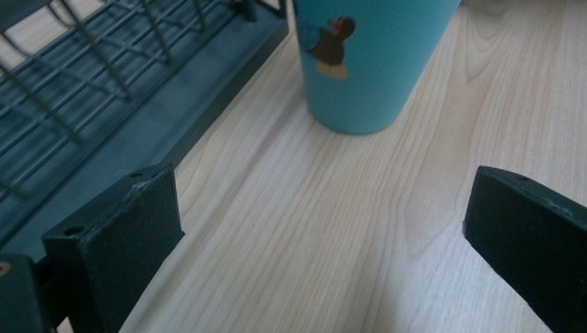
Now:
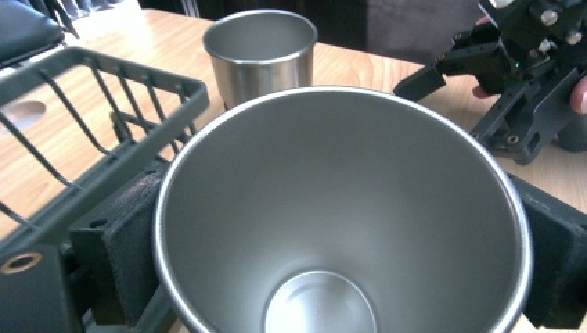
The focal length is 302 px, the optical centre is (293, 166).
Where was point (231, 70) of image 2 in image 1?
out of view
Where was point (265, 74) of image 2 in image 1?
out of view
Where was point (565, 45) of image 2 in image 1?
out of view
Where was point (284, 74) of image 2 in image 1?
out of view
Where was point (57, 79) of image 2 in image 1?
out of view
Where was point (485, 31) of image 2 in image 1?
out of view
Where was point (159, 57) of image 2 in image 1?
out of view
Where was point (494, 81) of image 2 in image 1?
out of view
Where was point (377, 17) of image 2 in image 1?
out of view
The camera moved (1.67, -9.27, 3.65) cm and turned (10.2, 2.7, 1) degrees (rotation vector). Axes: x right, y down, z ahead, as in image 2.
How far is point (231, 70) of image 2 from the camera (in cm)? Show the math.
Same point in image 1: out of view, so can't triangulate
Depth by eye ≈ 19.0 cm
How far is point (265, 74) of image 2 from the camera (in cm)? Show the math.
Same point in image 1: out of view, so can't triangulate
Depth by eye ≈ 18.8 cm
